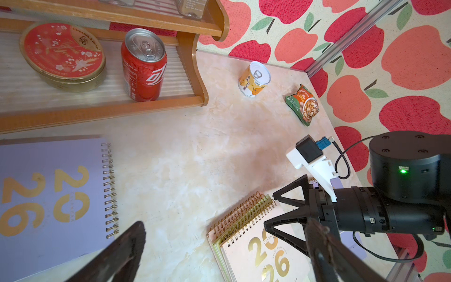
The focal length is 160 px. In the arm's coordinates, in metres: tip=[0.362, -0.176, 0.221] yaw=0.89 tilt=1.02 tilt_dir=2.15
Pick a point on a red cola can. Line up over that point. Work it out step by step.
Red cola can: at (143, 52)
Spot straight below the gripper: (167, 226)
Error right in the image ≈ -0.084 m
Error up in the image ≈ 0.207 m
Image right, in the arm's axes = (cos(yaw), sin(yaw)) = (cos(0.89), sin(0.89)) = (0.629, 0.777)
Image up, in the arm's axes = (-sin(yaw), cos(yaw)) = (-0.777, 0.629)
Move = error right × image right + error up × image up = -0.084 × (0.629, 0.777) + 0.207 × (-0.777, 0.629) = (-0.214, 0.065) m
Target = tip + move = (0.362, -0.176) + (-0.214, 0.065) = (0.148, -0.111) m
Length of the move = √((-0.214)² + 0.065²) = 0.224 m
Lined up before moving (within 0.02 m)? 0.224 ≥ 0.02, so no
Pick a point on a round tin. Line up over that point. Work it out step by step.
Round tin: at (61, 51)
Spot straight below the gripper: (167, 226)
Error right in the image ≈ -0.201 m
Error up in the image ≈ 0.226 m
Image right, in the arm's axes = (cos(yaw), sin(yaw)) = (cos(0.89), sin(0.89)) = (0.629, 0.777)
Image up, in the arm's axes = (-sin(yaw), cos(yaw)) = (-0.777, 0.629)
Move = error right × image right + error up × image up = -0.201 × (0.629, 0.777) + 0.226 × (-0.777, 0.629) = (-0.302, -0.014) m
Target = tip + move = (0.362, -0.176) + (-0.302, -0.014) = (0.060, -0.190) m
Length of the move = √((-0.302)² + (-0.014)²) = 0.302 m
Lined up before moving (within 0.02 m)? 0.302 ≥ 0.02, so no
